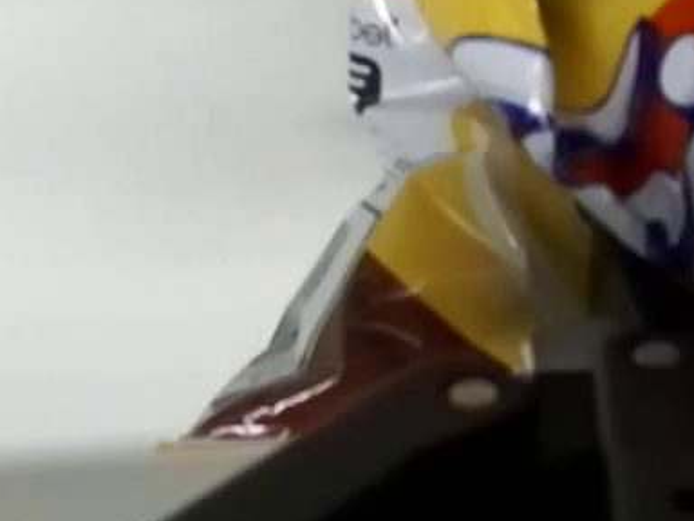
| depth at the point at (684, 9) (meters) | 0.138 |
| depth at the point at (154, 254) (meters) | 0.310 |
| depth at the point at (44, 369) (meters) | 0.362 |
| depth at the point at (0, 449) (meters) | 0.407 |
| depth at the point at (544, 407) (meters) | 0.123 |
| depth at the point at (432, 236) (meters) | 0.160 |
